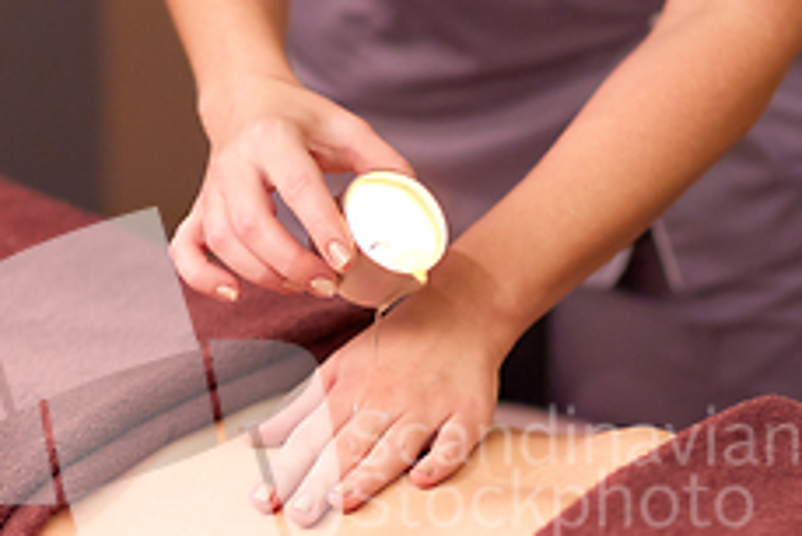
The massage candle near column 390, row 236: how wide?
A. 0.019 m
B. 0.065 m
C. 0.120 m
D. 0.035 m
B
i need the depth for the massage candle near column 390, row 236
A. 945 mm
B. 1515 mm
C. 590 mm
A
